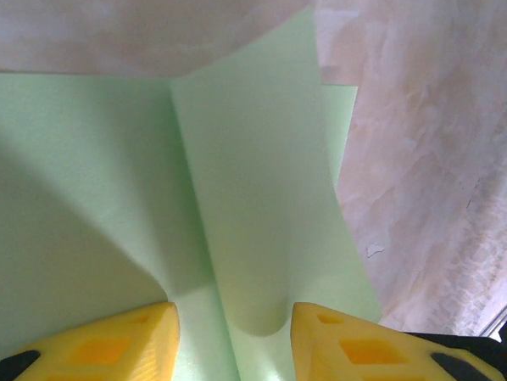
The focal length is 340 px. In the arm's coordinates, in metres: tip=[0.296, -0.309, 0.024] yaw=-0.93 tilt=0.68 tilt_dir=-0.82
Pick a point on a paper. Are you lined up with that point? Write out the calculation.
Paper: at (67, 203)
Spot straight below the gripper: (214, 301)
Offset right in the picture ≈ -0.035 m
Offset up in the picture ≈ 0.041 m
Picture right, in the arm's axes = (cos(yaw), sin(yaw)) = (cos(-0.93), sin(-0.93)) = (0.598, -0.802)
Picture up, in the arm's axes = (-sin(yaw), cos(yaw)) = (0.802, 0.598)
Move = offset right × picture right + offset up × picture up = -0.035 × (0.598, -0.802) + 0.041 × (0.802, 0.598) = (0.012, 0.053) m
Goal = tip + move = (0.296, -0.309) + (0.012, 0.053) = (0.308, -0.256) m
Length of the move = √(0.012² + 0.053²) = 0.054 m
Lined up (within 0.02 m)? 0.054 ≥ 0.02, so no
